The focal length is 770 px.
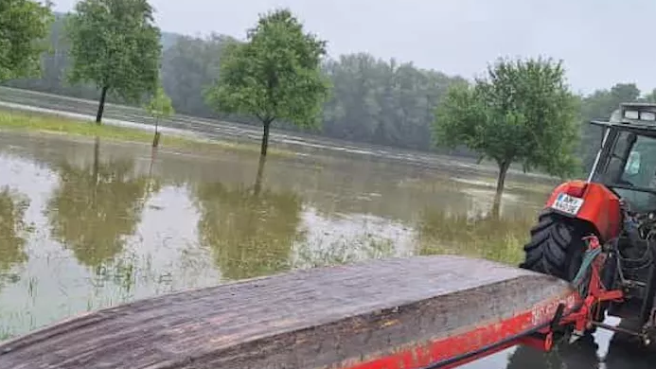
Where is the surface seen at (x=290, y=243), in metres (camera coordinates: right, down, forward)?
(-0.59, 0.92, 11.84)

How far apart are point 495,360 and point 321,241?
550cm

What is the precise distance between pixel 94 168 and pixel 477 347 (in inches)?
586

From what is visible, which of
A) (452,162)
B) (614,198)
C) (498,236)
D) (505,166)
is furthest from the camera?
(452,162)

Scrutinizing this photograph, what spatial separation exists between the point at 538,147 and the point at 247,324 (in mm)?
31207

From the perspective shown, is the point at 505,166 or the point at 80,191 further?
the point at 505,166

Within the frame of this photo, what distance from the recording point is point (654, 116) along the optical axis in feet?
24.8

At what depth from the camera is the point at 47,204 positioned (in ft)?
39.6

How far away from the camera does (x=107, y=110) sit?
206 feet

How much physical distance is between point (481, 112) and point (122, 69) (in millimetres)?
16182

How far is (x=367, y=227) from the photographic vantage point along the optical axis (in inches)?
613

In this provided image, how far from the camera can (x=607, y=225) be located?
24.4ft

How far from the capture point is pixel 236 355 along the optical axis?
355cm

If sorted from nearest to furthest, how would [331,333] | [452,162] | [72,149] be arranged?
1. [331,333]
2. [72,149]
3. [452,162]

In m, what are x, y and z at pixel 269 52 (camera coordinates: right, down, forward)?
(-2.63, -5.81, 34.30)

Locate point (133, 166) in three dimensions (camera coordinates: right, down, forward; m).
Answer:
(-5.25, -0.50, 20.50)

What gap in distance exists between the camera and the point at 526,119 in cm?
3360

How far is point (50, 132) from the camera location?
1083 inches

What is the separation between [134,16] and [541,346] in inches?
1315

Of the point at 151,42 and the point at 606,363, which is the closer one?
the point at 606,363

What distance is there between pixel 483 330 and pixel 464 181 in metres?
34.9

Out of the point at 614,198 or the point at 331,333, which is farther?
the point at 614,198

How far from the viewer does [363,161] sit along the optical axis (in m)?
44.5
